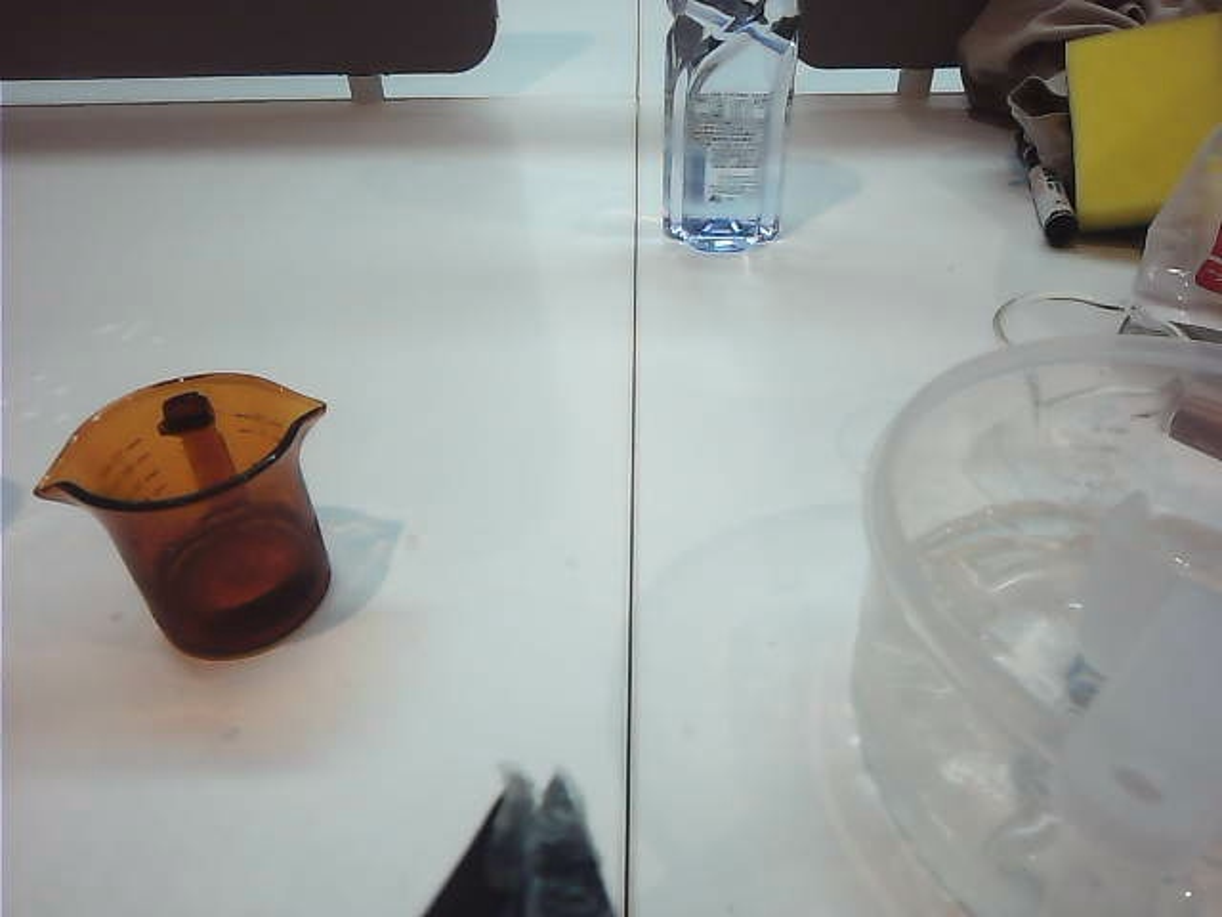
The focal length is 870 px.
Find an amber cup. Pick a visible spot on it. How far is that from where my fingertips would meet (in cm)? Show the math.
Where the fingertips would meet: pixel (540, 794), depth ≈ 9.6 cm
Amber cup: pixel (201, 518), depth ≈ 21.5 cm
Forward = object depth − fingertip depth = 21.5 − 9.6 = 11.9 cm
Right of the fingertips ≈ -9.5 cm
Down from the fingertips ≈ -2.2 cm
Total distance = √(forward² + right² + down²) = √(11.9² + (-9.5)² + (-2.2)²) = 15.4 cm
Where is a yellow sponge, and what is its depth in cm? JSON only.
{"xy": [1144, 115], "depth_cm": 42.9}
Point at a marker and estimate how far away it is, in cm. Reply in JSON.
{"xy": [1049, 201], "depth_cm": 45.6}
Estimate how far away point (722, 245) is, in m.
0.45
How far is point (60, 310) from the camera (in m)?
0.41
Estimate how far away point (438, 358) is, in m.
0.37
